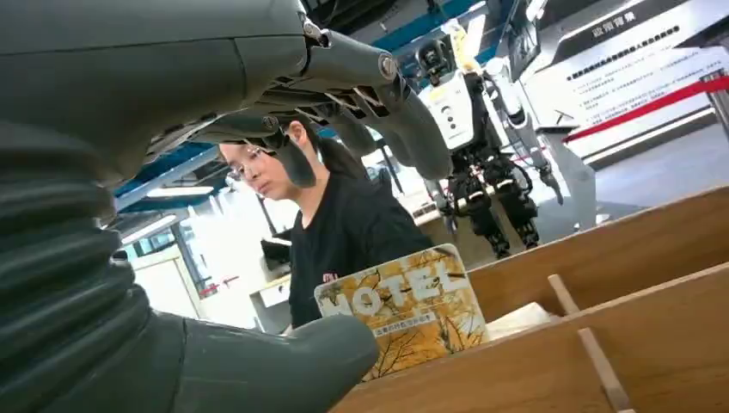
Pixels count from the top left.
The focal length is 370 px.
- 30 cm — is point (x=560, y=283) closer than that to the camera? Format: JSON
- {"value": true}
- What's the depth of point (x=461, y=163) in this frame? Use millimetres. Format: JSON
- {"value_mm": 1995}
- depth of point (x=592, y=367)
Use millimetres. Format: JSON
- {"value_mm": 110}
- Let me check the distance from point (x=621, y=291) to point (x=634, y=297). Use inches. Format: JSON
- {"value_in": 1.1}
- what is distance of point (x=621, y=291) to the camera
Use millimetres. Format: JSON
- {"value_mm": 132}
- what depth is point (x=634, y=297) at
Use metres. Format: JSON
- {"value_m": 0.107}
